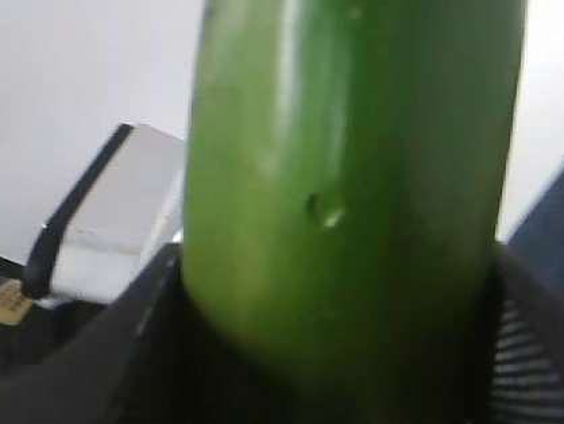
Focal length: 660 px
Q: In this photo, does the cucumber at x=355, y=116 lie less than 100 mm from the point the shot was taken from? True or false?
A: True
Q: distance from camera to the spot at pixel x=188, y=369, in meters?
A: Approximately 0.106 m.
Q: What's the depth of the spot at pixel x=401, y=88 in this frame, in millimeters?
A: Roughly 74 mm.
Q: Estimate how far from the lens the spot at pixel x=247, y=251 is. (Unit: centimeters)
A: About 8.5 cm from the camera.
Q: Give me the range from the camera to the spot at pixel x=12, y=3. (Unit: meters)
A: It's 0.596 m away.
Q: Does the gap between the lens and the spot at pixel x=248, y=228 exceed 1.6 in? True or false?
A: True
